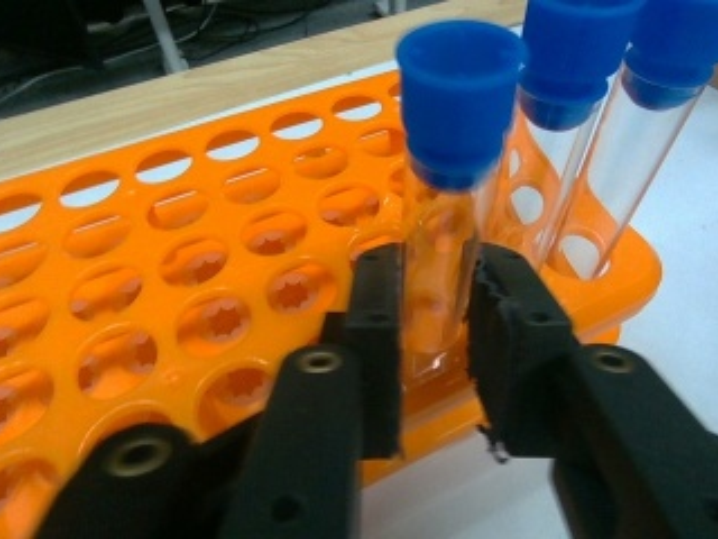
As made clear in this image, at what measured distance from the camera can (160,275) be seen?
13.0 cm

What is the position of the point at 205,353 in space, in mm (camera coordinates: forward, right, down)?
(115, -35, 19)

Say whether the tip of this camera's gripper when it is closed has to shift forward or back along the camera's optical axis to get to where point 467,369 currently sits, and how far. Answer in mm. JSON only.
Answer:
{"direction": "back", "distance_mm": 21}

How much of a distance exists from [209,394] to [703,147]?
242 millimetres

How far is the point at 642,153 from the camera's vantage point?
91 millimetres

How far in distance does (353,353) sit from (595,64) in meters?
0.055

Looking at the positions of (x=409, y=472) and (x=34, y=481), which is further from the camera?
(x=409, y=472)

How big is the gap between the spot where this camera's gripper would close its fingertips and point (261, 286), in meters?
0.043

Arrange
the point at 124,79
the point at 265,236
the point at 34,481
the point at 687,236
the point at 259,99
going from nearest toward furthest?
1. the point at 34,481
2. the point at 265,236
3. the point at 687,236
4. the point at 259,99
5. the point at 124,79

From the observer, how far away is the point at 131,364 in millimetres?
117

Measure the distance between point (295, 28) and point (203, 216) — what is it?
1.779 metres

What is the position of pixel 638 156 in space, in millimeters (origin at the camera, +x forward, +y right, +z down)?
(91, 54, -22)

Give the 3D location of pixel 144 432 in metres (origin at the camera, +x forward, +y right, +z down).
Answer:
(0.065, -0.028, 0.021)

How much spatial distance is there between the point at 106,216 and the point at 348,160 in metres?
0.074

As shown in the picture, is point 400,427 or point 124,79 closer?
point 400,427

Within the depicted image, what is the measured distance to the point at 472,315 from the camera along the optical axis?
88mm

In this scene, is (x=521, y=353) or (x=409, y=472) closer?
(x=521, y=353)

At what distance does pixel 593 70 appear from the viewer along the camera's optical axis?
0.069m

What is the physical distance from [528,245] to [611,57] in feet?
0.118

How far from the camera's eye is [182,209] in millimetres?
150

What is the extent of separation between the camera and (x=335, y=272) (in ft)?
0.413

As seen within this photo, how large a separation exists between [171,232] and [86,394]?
4.8cm

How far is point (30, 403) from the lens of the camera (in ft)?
0.367

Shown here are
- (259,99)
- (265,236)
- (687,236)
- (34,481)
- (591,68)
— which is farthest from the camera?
(259,99)

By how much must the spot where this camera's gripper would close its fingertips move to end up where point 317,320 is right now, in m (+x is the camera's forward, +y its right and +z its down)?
(0.003, -0.027, 0.004)

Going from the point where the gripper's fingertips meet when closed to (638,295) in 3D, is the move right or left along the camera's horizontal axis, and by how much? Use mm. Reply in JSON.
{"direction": "right", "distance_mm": 53}

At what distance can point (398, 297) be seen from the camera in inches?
3.25
